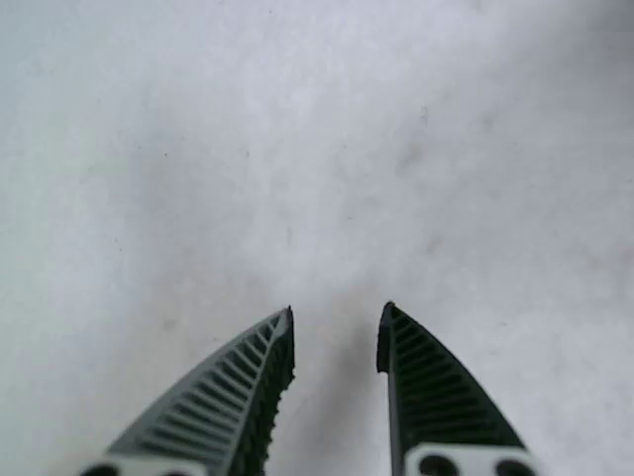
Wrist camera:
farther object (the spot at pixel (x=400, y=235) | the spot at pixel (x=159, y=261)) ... The spot at pixel (x=159, y=261).
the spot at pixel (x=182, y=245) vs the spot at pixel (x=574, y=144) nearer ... The spot at pixel (x=574, y=144).
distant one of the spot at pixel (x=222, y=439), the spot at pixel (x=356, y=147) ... The spot at pixel (x=356, y=147).
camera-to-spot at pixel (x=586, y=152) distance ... 0.132 meters.
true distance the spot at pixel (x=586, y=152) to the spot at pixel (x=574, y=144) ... 0.004 meters.
